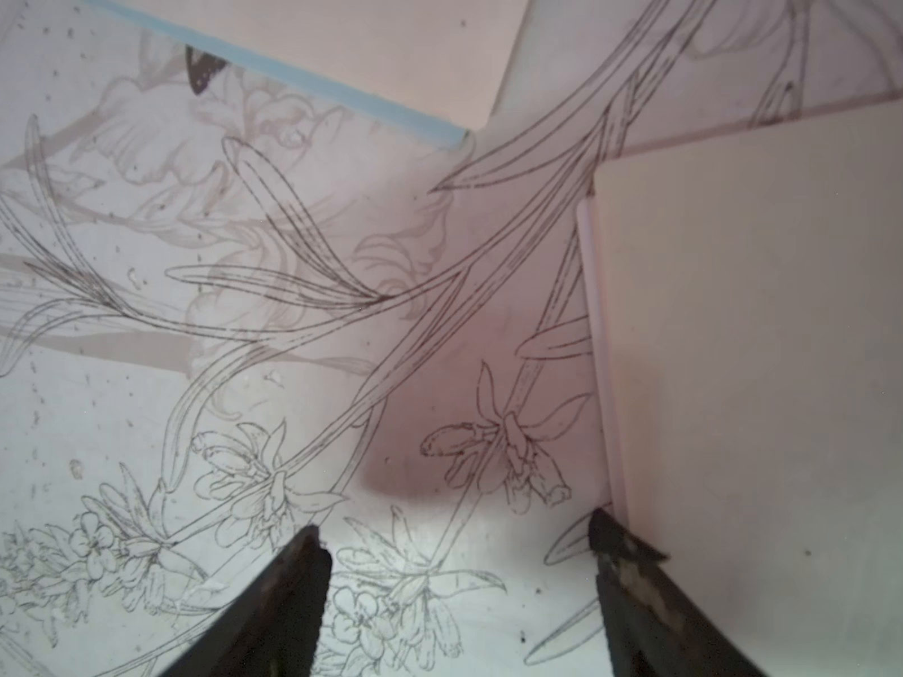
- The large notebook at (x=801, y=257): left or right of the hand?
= right
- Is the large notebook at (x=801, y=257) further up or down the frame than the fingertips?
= up
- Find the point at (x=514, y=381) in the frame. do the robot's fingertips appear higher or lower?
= lower
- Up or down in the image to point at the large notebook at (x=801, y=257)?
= up
